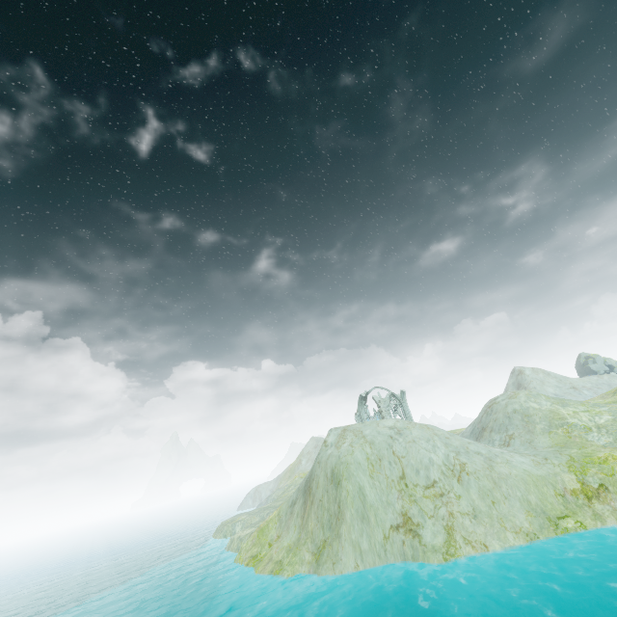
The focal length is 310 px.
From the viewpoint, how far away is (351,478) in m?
22.7

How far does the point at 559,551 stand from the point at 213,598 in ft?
91.8

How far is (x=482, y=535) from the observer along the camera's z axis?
18.1m

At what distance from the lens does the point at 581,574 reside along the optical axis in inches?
587

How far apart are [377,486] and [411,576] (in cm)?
513

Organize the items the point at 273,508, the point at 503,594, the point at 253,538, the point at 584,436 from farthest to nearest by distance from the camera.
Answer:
the point at 273,508 > the point at 253,538 > the point at 584,436 > the point at 503,594

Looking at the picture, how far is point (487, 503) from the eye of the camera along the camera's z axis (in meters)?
19.4

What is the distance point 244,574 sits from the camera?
25.6 metres

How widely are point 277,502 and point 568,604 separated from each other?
4072 centimetres

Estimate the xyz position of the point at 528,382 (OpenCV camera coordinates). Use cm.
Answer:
(4690, 1570, 6569)

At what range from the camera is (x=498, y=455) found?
21812 millimetres

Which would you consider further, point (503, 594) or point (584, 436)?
point (584, 436)

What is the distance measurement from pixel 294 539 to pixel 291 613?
5863 millimetres

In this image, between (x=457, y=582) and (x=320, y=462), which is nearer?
(x=457, y=582)

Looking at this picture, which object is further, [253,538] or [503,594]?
[253,538]

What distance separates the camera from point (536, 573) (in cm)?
1543

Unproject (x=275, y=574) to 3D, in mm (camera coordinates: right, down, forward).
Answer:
(-2419, 19317, 22438)

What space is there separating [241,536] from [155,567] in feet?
80.9

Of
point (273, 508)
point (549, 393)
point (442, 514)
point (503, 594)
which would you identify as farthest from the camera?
point (549, 393)

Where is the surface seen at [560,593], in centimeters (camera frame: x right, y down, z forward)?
(1167, 1319, 1428)

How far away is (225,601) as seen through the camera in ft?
78.4

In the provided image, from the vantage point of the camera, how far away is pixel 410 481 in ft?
72.2

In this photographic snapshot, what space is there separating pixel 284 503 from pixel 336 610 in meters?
12.6
